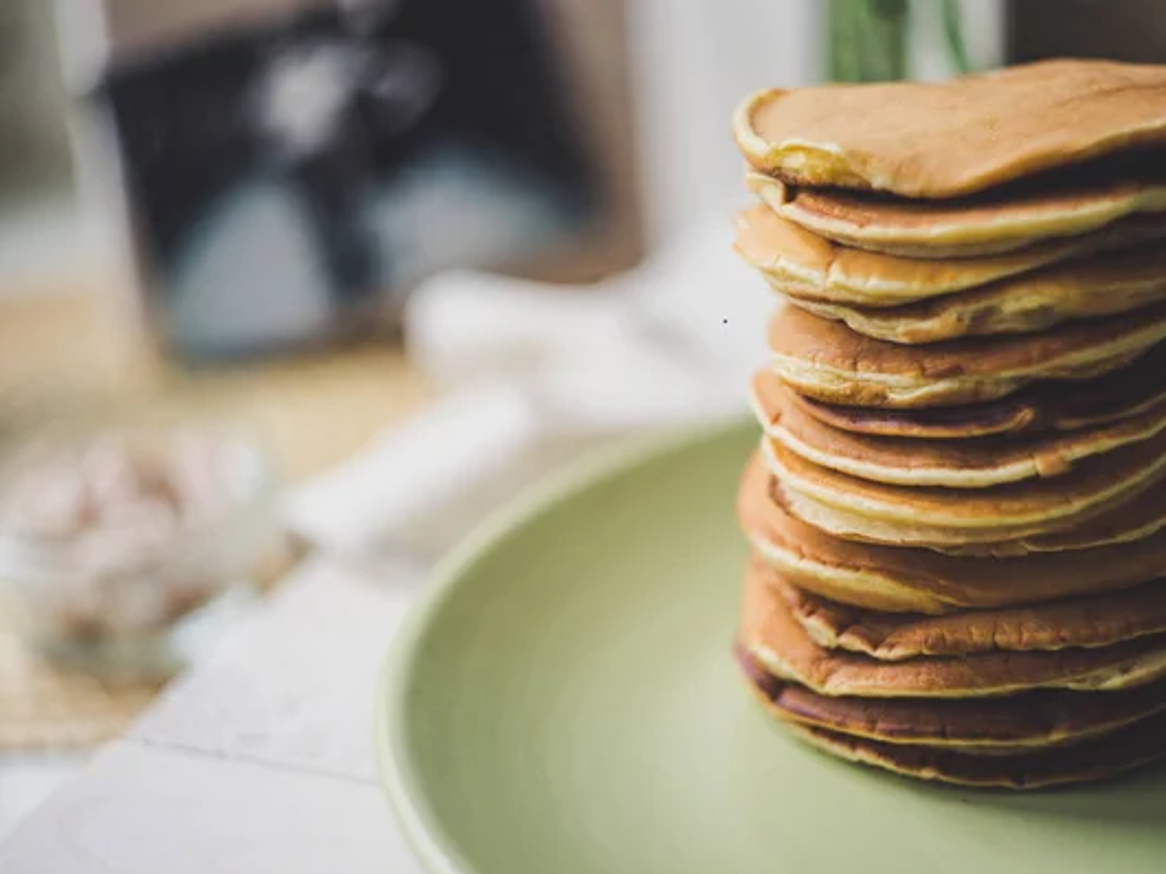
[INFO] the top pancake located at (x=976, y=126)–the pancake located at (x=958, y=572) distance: 91 mm
